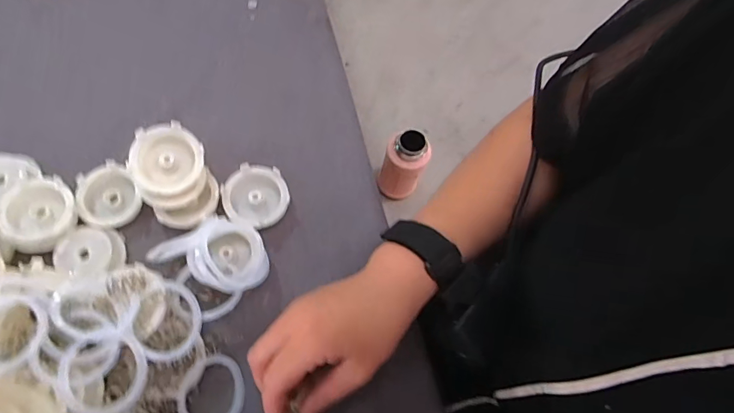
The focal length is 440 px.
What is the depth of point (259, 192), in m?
0.363
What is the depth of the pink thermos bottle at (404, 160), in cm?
101.9
